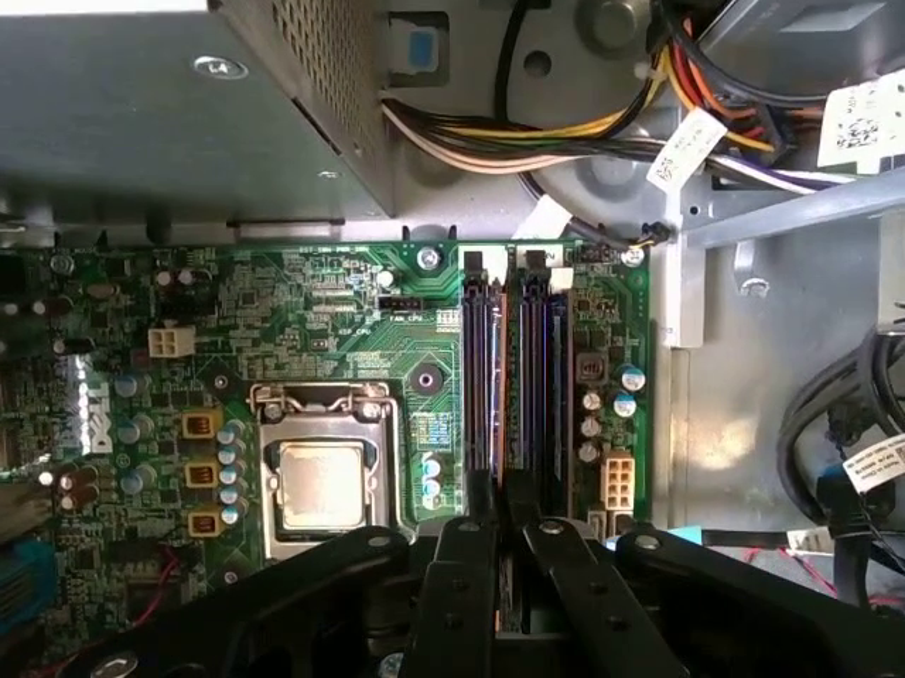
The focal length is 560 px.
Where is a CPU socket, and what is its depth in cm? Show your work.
Pixel: (328, 434)
Opposite edges: (262, 472), (397, 458)
Size in pixels = sqrt((397 - 262)**2 + (472 - 458)**2) = 136 px
Physical size ~ 4.9 cm
Depth = focal length * physical size / size in pixels = 560 * 4.9 / 136 = 20.2 cm
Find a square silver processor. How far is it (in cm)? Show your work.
Pixel: (321, 472)
Opposite edges: (321, 441), (321, 528)
Size in pixels = 528 - 441 = 87 px
Physical size ~ 3.3 cm
Depth = focal length * physical size / size in pixels = 560 * 3.3 / 87 = 21.2 cm
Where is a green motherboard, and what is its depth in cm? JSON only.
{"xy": [218, 408], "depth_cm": 20.3}
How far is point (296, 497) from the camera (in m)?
0.20
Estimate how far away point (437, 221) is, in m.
0.21
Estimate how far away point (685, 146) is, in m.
0.17
